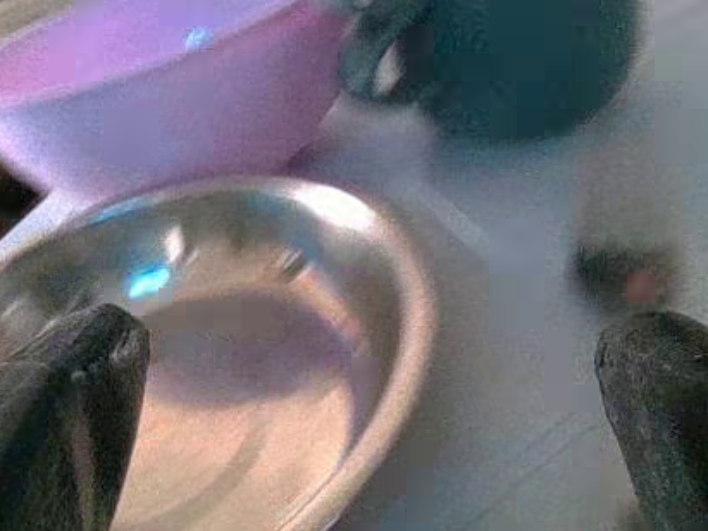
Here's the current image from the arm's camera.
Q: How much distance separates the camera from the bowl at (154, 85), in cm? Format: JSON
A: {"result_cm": 18}
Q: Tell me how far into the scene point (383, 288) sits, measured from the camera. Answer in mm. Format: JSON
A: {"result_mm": 153}
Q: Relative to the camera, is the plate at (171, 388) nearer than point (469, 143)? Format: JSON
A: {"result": true}
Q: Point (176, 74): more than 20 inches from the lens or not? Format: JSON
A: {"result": false}
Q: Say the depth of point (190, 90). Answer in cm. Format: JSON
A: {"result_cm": 19}
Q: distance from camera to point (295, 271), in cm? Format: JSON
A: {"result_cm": 18}
